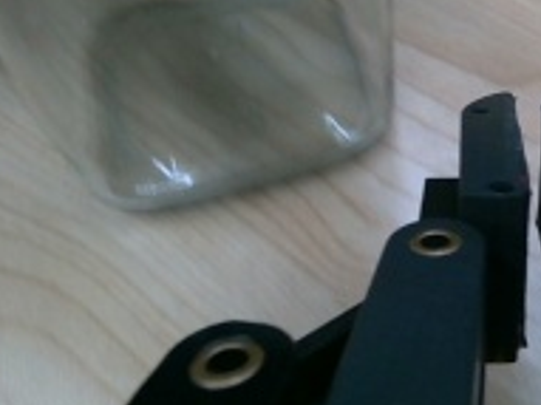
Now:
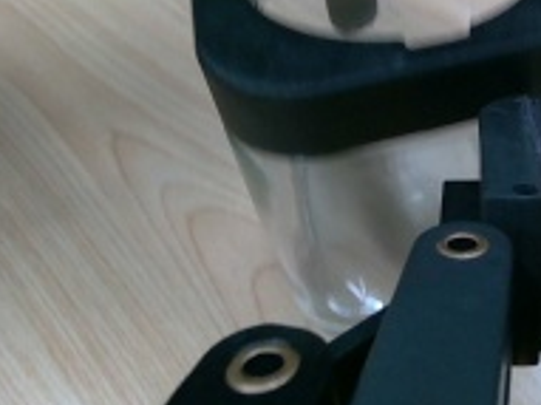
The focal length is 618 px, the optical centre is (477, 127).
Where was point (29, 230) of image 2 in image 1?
out of view
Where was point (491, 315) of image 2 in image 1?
on the gripper
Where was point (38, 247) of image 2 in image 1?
out of view
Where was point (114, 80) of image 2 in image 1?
out of view
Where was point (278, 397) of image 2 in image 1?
on the gripper
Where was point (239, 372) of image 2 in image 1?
on the gripper
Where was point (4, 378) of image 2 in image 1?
out of view
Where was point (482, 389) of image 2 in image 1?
on the gripper
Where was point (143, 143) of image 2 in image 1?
out of view
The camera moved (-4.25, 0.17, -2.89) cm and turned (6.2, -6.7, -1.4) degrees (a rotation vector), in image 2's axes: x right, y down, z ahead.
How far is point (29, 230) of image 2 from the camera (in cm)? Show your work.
In image 1: out of view, so can't triangulate
Depth by eye ≈ 16.8 cm
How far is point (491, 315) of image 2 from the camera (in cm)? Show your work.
In image 1: it moves with the camera, so can't triangulate
Depth by eye ≈ 6.0 cm
